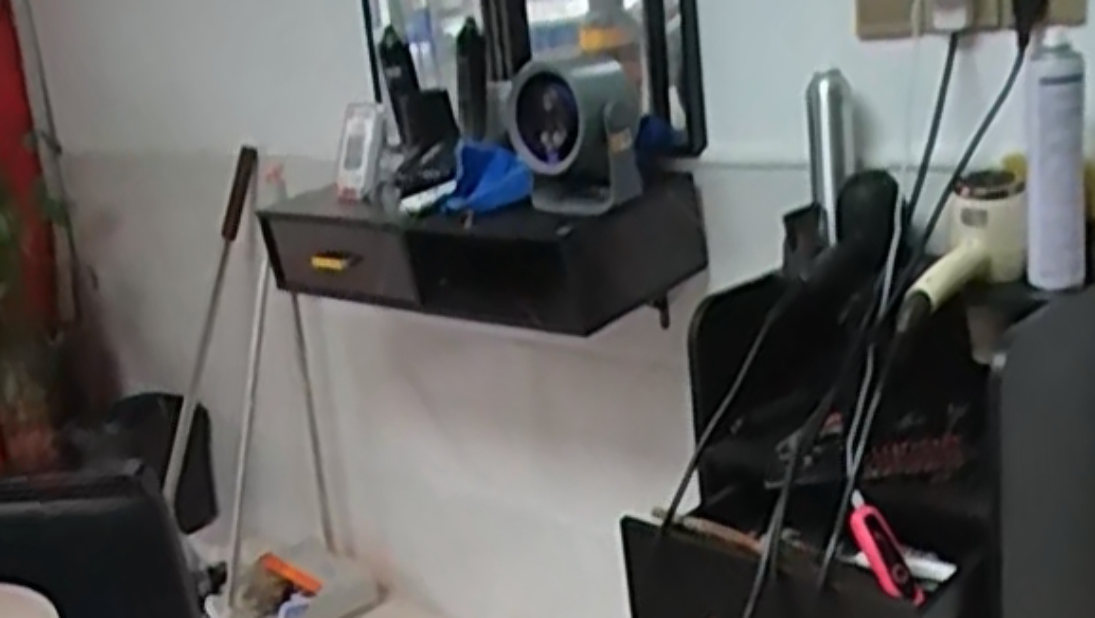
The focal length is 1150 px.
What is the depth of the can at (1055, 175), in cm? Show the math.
Edges: (1056, 28), (1055, 291)
Real span ≈ 26.1 cm
Apparent span = sqrt((1056 - 1055)^2 + (291 - 28)^2) = 263 px
Distance = focal length * real span / apparent span = 1150 * 26.1 / 263 = 114.1 cm
